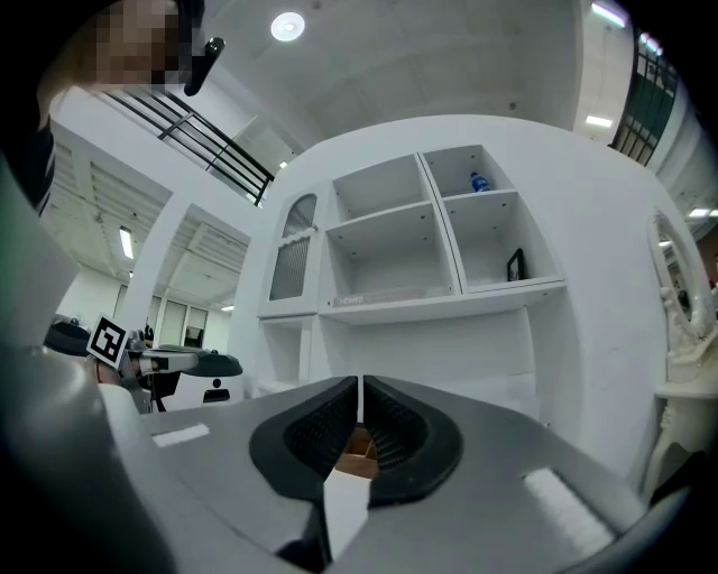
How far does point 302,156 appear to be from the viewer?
2.032 metres

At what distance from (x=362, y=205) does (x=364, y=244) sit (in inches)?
12.27

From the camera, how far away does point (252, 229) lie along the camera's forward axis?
70.45 inches

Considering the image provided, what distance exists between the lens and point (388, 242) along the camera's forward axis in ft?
2.242

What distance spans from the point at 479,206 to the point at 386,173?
0.439 meters

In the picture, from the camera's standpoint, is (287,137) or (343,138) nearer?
(343,138)

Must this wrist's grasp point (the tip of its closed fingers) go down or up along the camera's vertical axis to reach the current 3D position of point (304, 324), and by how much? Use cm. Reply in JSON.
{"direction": "down", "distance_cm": 8.1}

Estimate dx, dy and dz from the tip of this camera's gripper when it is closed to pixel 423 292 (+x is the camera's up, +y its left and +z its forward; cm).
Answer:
(4.3, -18.1, 33.1)

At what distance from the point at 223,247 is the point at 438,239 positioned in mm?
2803

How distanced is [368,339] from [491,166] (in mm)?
863

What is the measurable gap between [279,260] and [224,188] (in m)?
1.716

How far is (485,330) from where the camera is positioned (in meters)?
0.518

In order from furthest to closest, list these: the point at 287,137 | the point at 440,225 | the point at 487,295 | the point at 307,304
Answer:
the point at 287,137
the point at 307,304
the point at 440,225
the point at 487,295

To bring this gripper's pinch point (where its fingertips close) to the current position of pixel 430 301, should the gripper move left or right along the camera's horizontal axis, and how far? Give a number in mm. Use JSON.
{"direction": "right", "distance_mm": 183}

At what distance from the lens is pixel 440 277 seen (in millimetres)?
628

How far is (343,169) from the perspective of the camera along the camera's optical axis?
1302mm

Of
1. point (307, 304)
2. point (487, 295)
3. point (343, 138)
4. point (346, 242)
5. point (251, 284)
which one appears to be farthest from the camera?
point (343, 138)

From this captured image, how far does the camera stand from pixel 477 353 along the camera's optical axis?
1.658ft

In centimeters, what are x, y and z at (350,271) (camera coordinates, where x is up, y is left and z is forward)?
(7.5, 3.7, 76.4)

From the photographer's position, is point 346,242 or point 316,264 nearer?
point 316,264

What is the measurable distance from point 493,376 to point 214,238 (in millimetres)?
3035

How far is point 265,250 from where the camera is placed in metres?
1.472

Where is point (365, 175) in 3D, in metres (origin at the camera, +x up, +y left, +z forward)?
(0.526, -0.030, 0.704)

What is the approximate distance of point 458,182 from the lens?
66.2cm

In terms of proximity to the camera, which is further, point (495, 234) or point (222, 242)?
point (222, 242)

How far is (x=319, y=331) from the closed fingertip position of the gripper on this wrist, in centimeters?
41.9

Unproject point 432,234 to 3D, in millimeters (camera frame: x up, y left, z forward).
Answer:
(212, -292, 624)
